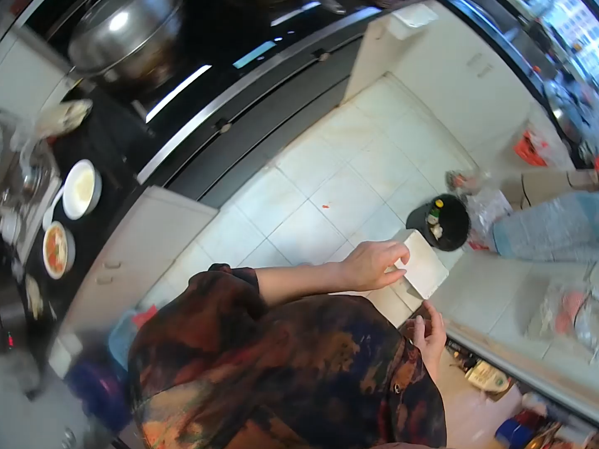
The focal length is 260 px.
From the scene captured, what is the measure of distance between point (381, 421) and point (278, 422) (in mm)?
119

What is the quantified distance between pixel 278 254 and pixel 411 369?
106.4 cm

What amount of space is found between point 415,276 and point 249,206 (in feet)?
2.920

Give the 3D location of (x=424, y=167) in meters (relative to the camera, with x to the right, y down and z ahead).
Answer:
(0.704, -0.336, 1.310)

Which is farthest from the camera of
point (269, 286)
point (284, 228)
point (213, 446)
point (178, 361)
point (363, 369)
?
point (284, 228)

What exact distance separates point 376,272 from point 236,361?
0.899ft

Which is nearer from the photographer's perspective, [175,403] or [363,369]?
[175,403]

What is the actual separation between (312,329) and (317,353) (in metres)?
0.029

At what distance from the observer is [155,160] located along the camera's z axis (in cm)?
54.2

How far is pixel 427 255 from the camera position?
1.072 metres

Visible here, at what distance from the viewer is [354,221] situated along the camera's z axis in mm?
1283

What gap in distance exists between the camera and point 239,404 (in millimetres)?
149

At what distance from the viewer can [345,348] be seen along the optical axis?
0.825ft

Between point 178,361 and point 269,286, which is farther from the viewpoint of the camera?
point 269,286

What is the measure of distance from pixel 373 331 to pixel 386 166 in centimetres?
116.8

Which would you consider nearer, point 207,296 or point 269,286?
point 207,296

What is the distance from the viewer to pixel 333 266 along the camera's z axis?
0.411 metres

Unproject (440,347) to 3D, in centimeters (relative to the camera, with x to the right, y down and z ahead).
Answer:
(25.2, 21.9, 37.2)

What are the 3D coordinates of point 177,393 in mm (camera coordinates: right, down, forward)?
(-87, 116, 135)

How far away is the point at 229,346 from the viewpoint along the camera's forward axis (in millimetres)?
192

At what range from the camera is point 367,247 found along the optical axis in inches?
15.95

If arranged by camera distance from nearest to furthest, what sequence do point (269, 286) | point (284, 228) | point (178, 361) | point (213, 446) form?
point (213, 446) → point (178, 361) → point (269, 286) → point (284, 228)

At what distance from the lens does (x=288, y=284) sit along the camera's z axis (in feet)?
1.326
